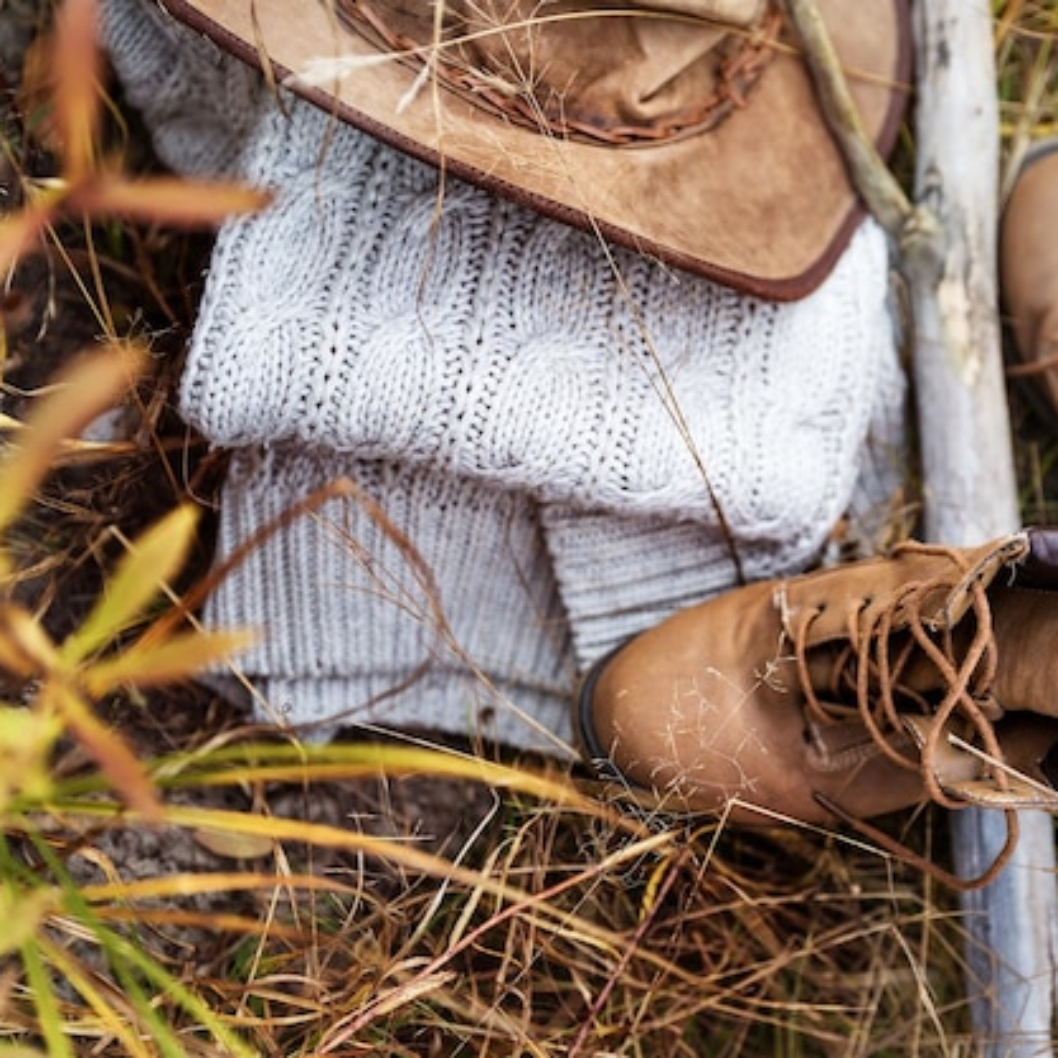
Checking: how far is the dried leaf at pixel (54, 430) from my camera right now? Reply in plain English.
About 59.0 centimetres from the camera.
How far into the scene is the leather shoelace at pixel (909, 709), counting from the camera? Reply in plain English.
87.6 centimetres, roughly.
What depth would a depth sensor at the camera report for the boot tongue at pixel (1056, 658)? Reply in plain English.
Somewhere near 83.0 centimetres.
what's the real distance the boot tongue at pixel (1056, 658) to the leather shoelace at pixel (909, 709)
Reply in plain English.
It's about 7.5 centimetres.
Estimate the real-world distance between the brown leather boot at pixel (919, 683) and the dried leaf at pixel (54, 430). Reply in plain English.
They're about 38.8 centimetres apart.
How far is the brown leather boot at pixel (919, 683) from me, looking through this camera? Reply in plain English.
Somewhere near 85.9 centimetres.
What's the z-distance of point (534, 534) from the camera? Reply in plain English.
About 96.4 centimetres.
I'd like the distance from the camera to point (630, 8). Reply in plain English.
Around 85.4 centimetres.
